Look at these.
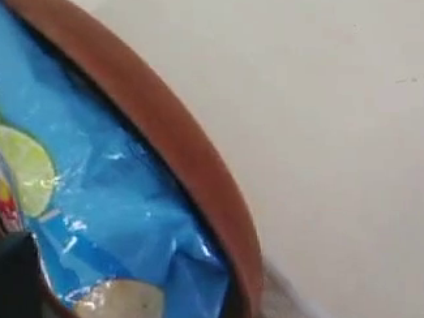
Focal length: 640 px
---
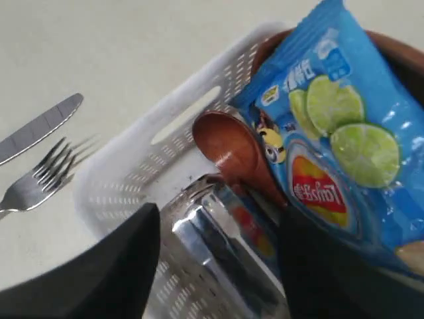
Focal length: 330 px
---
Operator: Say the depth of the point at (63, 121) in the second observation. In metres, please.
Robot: 0.264 m.
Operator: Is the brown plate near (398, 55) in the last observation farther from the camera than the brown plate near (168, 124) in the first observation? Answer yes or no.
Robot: No.
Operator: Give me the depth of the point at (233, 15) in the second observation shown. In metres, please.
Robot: 0.284 m.
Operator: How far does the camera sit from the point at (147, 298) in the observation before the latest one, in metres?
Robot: 0.166 m.
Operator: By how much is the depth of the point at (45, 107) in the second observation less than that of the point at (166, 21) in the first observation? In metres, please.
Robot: 0.048 m.
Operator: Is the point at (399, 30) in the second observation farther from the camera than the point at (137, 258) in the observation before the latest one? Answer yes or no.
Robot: Yes.
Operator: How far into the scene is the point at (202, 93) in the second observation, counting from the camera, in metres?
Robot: 0.186 m.
